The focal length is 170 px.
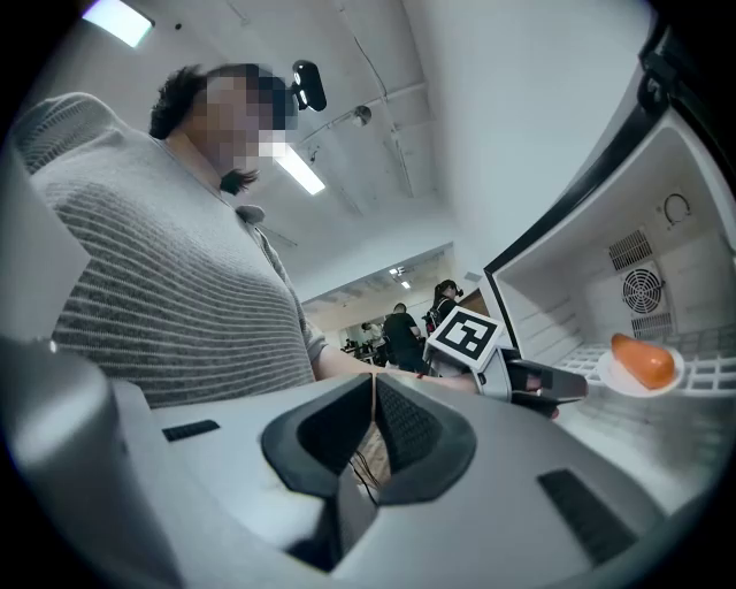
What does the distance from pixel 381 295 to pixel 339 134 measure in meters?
3.642

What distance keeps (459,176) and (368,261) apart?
1.893 meters

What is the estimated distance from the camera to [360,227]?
3.089m

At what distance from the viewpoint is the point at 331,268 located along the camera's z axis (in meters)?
3.229

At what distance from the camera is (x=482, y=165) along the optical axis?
48.26 inches

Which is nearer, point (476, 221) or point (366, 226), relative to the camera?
point (476, 221)

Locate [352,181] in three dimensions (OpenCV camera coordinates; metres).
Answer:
(-0.300, -1.670, 2.341)

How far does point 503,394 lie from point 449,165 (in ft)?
8.418

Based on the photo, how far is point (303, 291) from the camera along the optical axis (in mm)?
3416

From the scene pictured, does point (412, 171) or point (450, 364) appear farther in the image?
point (412, 171)

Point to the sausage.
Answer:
[644,361]

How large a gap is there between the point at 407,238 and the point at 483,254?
1.235 metres

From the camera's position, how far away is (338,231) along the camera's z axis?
3.230 metres

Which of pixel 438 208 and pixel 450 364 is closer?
pixel 450 364

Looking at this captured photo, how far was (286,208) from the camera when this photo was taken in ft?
8.328

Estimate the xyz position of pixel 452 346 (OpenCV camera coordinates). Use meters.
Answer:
(0.082, 0.056, 0.164)

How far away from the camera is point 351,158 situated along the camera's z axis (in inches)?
77.61

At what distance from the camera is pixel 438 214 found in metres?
2.659
